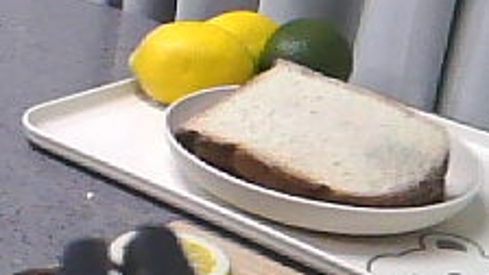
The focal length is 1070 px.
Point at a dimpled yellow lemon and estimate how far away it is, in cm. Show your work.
Position in the image: (184, 57)
Opposite edges: (133, 72), (240, 43)
Apparent size = sqrt((240 - 133)**2 + (72 - 43)**2) = 111 px
True size ~ 8.0 cm
Depth = focal length * true size / apparent size = 1070 * 8.0 / 111 = 77.1 cm
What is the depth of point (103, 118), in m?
0.742
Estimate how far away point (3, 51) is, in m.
0.873
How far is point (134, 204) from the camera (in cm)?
62.5
